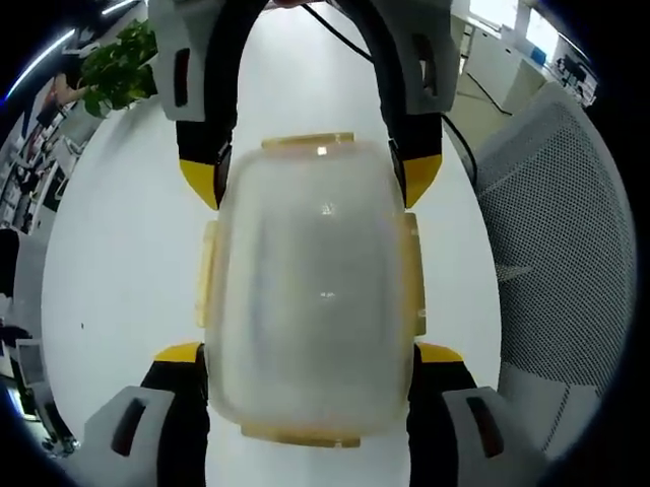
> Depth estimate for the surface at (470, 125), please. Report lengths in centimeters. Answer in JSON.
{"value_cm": 121.5}
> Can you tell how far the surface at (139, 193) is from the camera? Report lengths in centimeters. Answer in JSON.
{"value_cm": 24.1}
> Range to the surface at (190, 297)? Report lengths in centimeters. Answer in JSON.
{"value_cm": 18.0}
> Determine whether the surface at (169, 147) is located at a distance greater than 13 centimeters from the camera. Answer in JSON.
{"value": true}
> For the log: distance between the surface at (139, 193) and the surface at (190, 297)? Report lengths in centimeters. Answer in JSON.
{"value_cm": 21.1}
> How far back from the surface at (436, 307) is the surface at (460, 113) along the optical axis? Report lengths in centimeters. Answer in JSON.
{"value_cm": 110.3}
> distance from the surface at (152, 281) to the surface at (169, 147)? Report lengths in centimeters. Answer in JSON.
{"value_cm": 22.2}
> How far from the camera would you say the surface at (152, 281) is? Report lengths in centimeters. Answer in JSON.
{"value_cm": 19.1}
